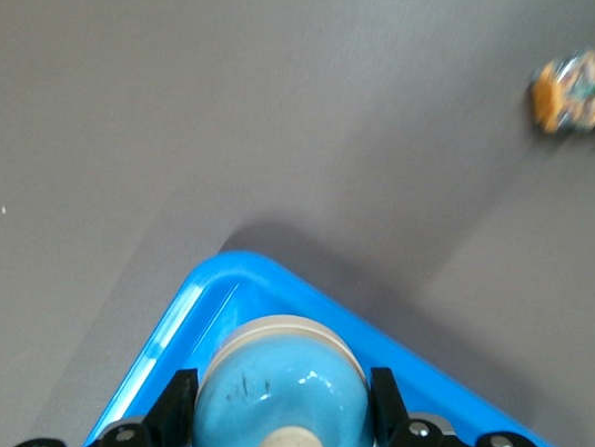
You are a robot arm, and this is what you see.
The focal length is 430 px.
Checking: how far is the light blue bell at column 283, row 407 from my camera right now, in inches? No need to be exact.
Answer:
Looks like 5 inches.
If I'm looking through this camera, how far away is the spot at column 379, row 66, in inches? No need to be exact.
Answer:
About 9 inches from the camera.
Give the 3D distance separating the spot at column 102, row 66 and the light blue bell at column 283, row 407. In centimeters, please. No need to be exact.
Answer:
Roughly 23 centimeters in a straight line.
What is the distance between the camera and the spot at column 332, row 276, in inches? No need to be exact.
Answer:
Close to 10 inches.
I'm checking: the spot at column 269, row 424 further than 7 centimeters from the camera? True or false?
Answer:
True.
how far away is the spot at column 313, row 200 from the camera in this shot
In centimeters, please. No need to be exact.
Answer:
Approximately 26 centimeters.
